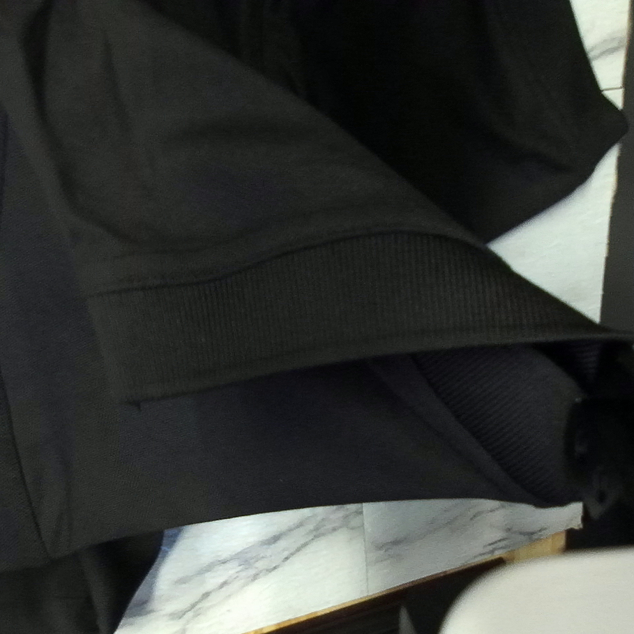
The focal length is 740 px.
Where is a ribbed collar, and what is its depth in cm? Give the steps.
Pixel: (293, 300)
Opposite edges: (340, 239), (356, 359)
Apparent span = sqrt((356 - 340)^2 + (359 - 239)^2) = 121 px
Physical span: about 2.5 cm
Distance from the camera = focal length * physical span / apparent span = 740 * 2.5 / 121 = 15.3 cm
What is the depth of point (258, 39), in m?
0.299
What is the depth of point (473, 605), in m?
0.076
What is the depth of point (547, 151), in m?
0.351
